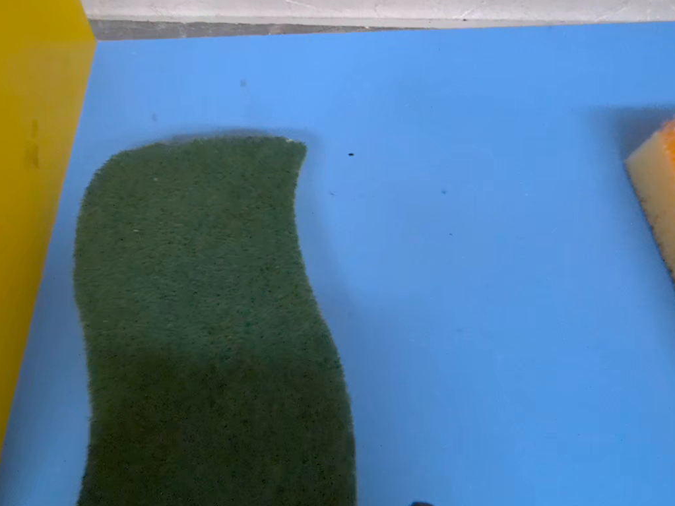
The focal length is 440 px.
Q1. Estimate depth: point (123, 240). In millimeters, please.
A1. 132 mm

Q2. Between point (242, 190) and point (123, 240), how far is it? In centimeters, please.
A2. 4.2 cm

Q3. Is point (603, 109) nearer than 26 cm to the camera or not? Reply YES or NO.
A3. YES

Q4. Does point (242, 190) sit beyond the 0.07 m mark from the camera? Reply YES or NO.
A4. YES

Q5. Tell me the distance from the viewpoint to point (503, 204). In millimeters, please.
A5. 169 mm

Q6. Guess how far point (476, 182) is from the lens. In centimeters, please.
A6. 17.1 cm

